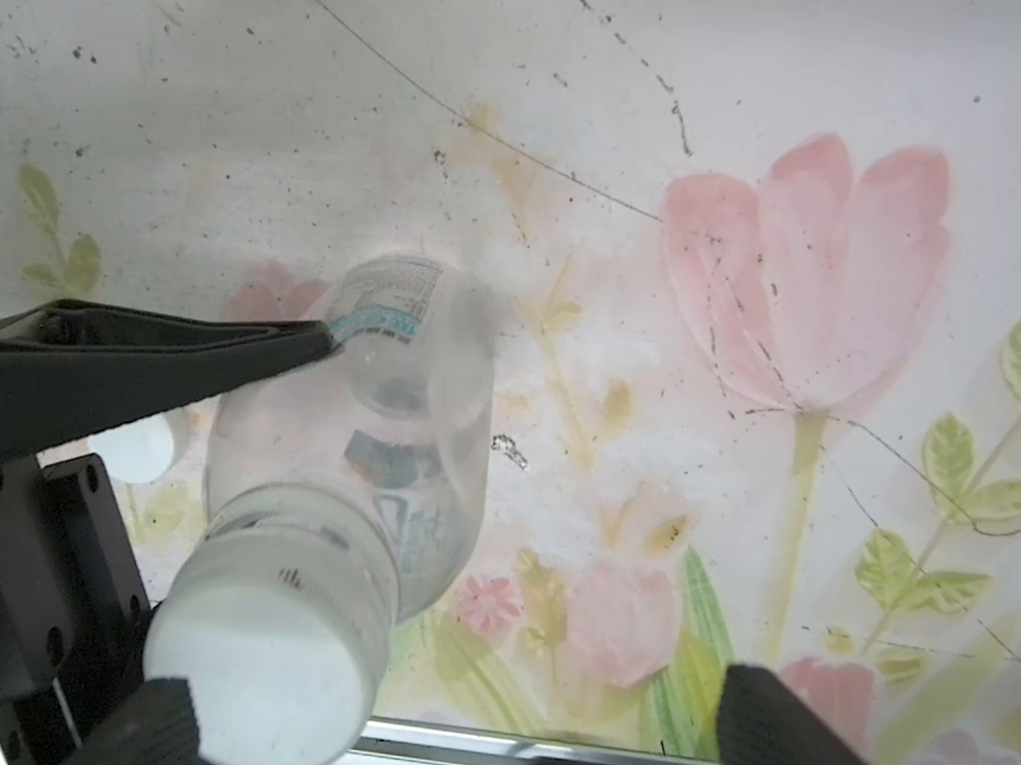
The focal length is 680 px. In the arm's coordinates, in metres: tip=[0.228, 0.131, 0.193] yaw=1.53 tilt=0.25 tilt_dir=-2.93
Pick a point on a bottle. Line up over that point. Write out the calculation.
Bottle: pixel (347, 449)
Spot straight below the gripper: (483, 356)
Offset right in the image ≈ -0.027 m
Offset up in the image ≈ 0.012 m (as if seen from straight overhead; perspective puts the point's pixel below the landing spot)
Image right, in the arm's axes = (cos(yaw), sin(yaw)) = (cos(1.53), sin(1.53)) = (0.041, 0.999)
Image up, in the arm's axes = (-sin(yaw), cos(yaw)) = (-0.999, 0.041)
Move = offset right * image right + offset up * image up = -0.027 * (0.041, 0.999) + 0.012 * (-0.999, 0.041) = (-0.013, -0.026) m
New position = tip + move = (0.228, 0.131) + (-0.013, -0.026) = (0.215, 0.105) m
Distance to move = sqrt((-0.013)^2 + (-0.026)^2) = 0.029 m
Lined up to begin with (within 0.02 m)? 0.029 >= 0.02, so no
